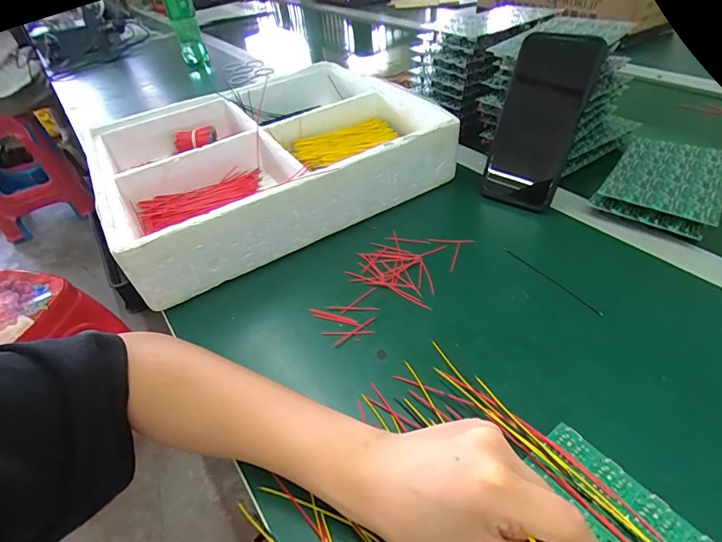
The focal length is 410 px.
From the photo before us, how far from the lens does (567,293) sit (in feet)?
1.17

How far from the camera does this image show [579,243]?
0.41m

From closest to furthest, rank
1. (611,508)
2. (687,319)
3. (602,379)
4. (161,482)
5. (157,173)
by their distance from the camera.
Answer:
(611,508), (602,379), (687,319), (157,173), (161,482)

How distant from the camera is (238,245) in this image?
0.39 m

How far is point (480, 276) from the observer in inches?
14.88

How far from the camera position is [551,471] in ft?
0.80

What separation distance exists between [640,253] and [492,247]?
140mm

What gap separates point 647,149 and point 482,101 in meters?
0.20

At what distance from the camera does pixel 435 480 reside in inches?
7.75

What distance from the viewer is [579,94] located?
39.4cm

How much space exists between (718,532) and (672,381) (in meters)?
0.10

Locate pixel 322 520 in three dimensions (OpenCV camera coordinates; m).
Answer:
(-0.023, 0.151, 0.247)

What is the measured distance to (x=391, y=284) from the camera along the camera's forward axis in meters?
0.38

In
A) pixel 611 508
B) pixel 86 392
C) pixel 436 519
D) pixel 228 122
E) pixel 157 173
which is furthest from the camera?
pixel 228 122

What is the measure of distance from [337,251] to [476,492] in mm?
287

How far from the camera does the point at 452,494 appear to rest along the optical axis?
0.19 metres

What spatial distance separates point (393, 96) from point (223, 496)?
3.250ft

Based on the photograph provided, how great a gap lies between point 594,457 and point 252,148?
45.8 cm

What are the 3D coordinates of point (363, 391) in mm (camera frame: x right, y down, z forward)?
(2, 91, 309)

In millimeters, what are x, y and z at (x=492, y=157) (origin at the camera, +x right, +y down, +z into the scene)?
(149, -128, 455)

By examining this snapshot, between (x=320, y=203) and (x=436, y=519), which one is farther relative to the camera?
(x=320, y=203)

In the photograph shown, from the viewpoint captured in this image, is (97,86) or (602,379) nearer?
(602,379)

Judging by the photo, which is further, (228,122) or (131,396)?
(228,122)
